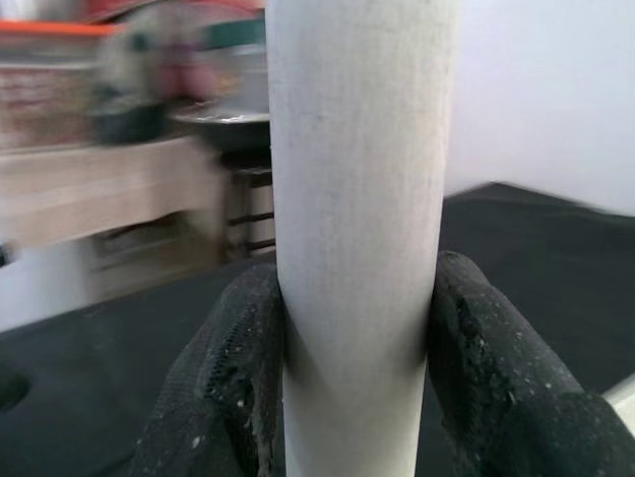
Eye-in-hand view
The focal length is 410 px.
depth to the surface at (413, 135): 2.5 inches.
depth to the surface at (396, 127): 2.5 inches.
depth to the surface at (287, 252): 3.0 inches.
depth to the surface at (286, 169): 2.8 inches.
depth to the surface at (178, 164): 38.9 inches.
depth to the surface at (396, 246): 2.7 inches.
